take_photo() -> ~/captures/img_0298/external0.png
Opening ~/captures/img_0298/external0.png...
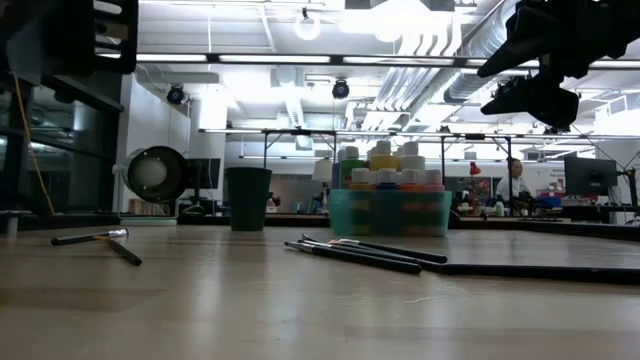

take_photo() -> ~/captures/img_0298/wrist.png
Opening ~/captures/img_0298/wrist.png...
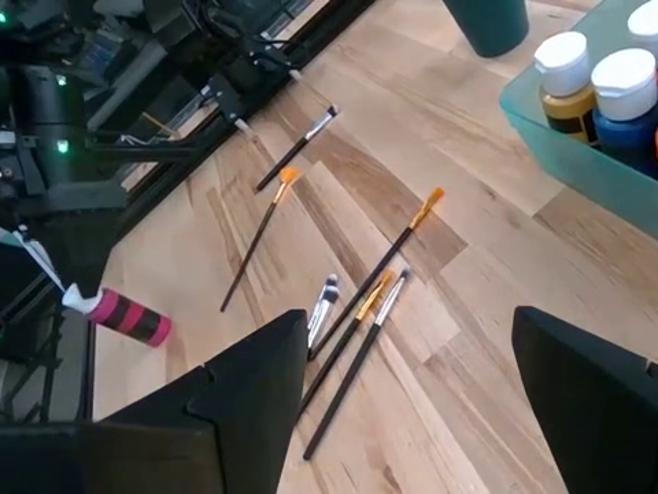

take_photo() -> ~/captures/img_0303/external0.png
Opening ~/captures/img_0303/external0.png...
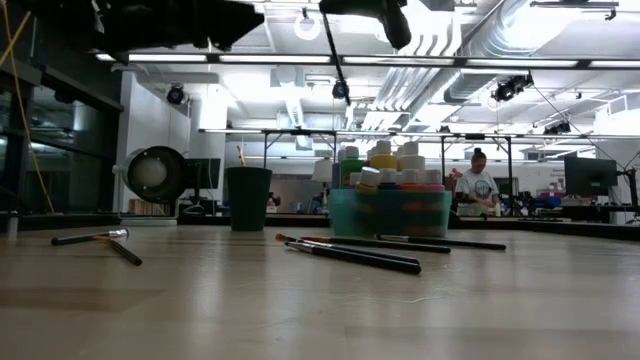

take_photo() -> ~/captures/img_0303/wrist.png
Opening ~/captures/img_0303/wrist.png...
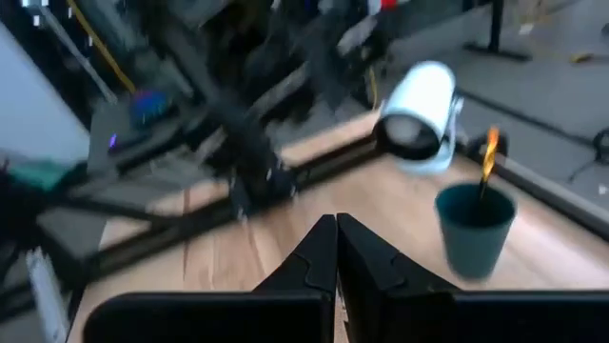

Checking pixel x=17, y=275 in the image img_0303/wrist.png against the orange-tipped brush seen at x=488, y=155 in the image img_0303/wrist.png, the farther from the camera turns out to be pixel x=17, y=275 in the image img_0303/wrist.png.
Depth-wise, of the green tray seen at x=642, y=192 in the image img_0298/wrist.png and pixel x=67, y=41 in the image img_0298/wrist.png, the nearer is the green tray seen at x=642, y=192 in the image img_0298/wrist.png.
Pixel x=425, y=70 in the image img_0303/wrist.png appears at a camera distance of 53.5 centimetres.
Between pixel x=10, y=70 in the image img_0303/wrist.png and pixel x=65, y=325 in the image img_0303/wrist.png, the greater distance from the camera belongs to pixel x=10, y=70 in the image img_0303/wrist.png.
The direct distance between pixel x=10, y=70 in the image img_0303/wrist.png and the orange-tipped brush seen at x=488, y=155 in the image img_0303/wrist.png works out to 375.3 centimetres.
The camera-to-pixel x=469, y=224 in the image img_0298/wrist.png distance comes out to 32.5 centimetres.
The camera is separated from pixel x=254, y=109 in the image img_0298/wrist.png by 66.2 centimetres.
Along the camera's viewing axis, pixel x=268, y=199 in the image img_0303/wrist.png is 58.9 centimetres out.
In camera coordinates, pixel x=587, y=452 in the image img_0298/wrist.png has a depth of 7.2 centimetres.
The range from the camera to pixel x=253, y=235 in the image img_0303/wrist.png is 54.6 centimetres.
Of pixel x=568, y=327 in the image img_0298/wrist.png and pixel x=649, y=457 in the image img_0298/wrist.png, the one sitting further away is pixel x=568, y=327 in the image img_0298/wrist.png.
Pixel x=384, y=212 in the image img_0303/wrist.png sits 51.0 centimetres from the camera.
